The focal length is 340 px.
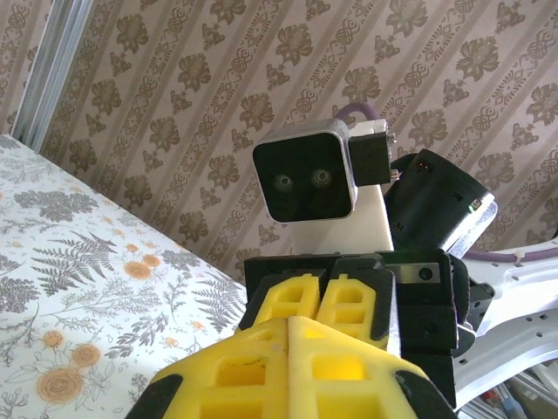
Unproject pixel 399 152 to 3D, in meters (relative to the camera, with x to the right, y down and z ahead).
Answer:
(0.213, -0.104, 0.614)

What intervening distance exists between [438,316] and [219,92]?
1.930 ft

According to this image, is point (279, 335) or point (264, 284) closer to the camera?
point (279, 335)

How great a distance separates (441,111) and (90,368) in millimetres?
635

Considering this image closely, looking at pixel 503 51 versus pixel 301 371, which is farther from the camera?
pixel 503 51

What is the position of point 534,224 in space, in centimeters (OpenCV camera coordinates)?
(45.4, 2.6, 60.6)

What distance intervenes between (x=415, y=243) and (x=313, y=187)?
0.330 feet

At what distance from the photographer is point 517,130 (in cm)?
57.7

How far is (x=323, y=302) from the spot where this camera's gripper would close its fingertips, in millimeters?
36

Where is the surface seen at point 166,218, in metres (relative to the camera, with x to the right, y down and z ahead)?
(-0.246, 0.018, 0.719)

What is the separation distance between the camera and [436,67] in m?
0.574

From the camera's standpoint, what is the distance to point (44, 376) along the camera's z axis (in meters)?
0.329

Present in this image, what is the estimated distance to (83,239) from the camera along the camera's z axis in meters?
0.524

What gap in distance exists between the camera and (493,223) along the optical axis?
61.9 centimetres

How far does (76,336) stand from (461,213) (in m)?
0.411

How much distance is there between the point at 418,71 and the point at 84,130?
26.09 inches

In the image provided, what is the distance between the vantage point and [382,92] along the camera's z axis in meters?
0.595

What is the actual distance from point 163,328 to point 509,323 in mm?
419

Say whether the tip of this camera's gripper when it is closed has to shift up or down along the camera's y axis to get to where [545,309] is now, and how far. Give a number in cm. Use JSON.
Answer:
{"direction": "down", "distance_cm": 6.0}

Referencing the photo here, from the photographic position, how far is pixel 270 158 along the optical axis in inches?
5.88

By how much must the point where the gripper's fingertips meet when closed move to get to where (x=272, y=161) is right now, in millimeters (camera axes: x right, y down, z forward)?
(-6, -56, 56)

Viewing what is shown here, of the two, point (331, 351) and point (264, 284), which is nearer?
point (331, 351)

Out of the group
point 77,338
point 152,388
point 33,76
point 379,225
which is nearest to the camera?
point 152,388

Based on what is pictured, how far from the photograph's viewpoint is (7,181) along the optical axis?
544 millimetres

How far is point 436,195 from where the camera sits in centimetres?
21.2

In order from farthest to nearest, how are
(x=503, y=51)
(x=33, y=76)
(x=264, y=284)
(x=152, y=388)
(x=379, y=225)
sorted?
(x=33, y=76) > (x=503, y=51) > (x=379, y=225) > (x=264, y=284) > (x=152, y=388)

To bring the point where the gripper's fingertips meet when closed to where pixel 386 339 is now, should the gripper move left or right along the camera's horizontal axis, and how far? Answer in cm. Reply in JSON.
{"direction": "right", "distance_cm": 3.0}
